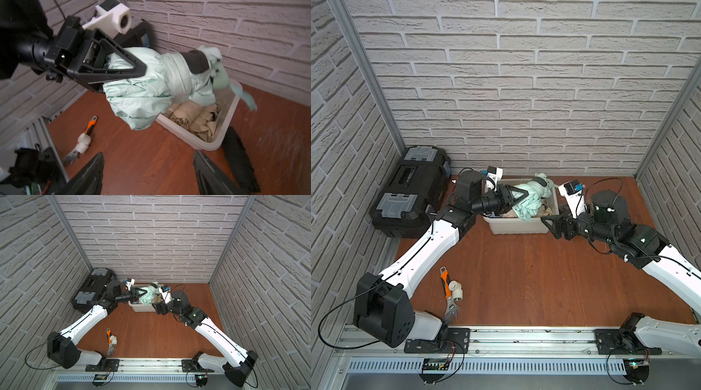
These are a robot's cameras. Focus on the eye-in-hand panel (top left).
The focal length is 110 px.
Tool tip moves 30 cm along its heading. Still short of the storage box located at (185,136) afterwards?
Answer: no
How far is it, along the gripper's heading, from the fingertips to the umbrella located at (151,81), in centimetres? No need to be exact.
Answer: 9
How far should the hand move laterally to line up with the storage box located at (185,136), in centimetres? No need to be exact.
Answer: right 8
